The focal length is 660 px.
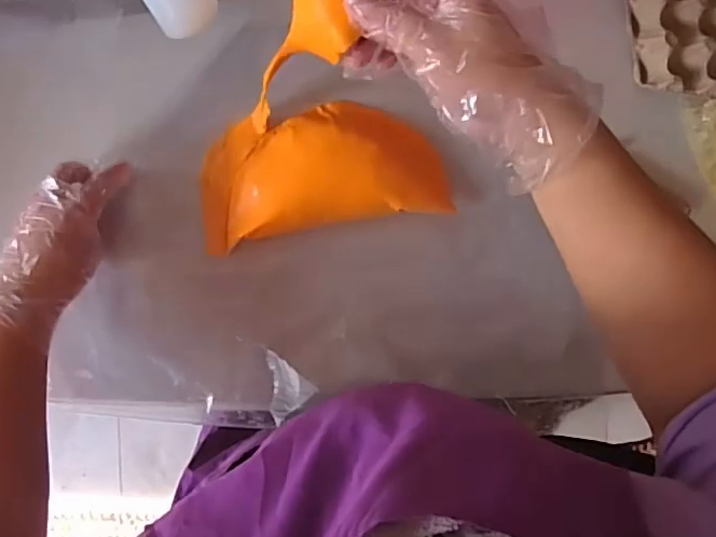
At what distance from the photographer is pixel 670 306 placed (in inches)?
12.70

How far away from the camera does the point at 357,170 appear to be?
20.54 inches

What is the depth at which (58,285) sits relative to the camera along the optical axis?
1.467 ft

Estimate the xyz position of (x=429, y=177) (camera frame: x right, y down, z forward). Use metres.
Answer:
(0.059, -0.075, 0.541)

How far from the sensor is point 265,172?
529 millimetres

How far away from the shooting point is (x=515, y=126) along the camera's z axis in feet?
0.995

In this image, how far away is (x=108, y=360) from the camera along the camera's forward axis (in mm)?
512

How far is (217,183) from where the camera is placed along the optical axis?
0.536 meters

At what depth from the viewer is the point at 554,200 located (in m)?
0.342

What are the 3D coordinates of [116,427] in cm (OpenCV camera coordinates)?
(-46.7, 31.2, 120.3)

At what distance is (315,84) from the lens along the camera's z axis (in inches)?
21.88
